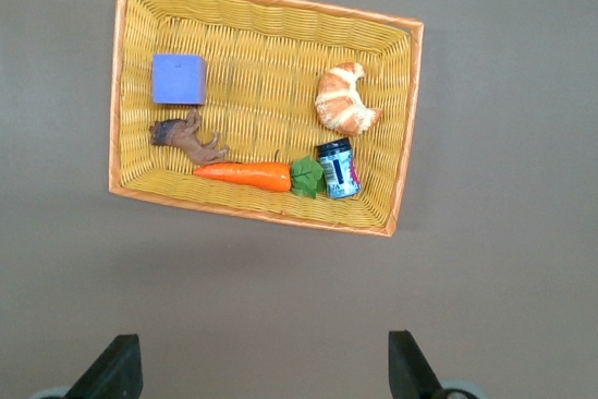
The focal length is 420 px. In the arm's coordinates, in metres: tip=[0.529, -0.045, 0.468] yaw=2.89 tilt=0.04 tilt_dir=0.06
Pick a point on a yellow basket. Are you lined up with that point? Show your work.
Yellow basket: pixel (259, 210)
Where the gripper would land: (294, 188)
Gap right in the picture: about -0.048 m
Gap up in the picture: about -0.028 m
Picture right, in the arm's axes = (cos(yaw), sin(yaw)) = (cos(2.89), sin(2.89)) = (-0.969, 0.249)
Picture up, in the arm's axes = (-sin(yaw), cos(yaw)) = (-0.249, -0.969)
Move = gap right * picture right + gap up * picture up = -0.048 * (-0.969, 0.249) + (-0.028) * (-0.249, -0.969) = (0.053, 0.015) m
Goal = tip + move = (0.529, -0.045) + (0.053, 0.015) = (0.582, -0.030) m
Length of the move = sqrt(0.053^2 + 0.015^2) = 0.055 m
Lined up (within 0.02 m)? 0.055 >= 0.02, so no
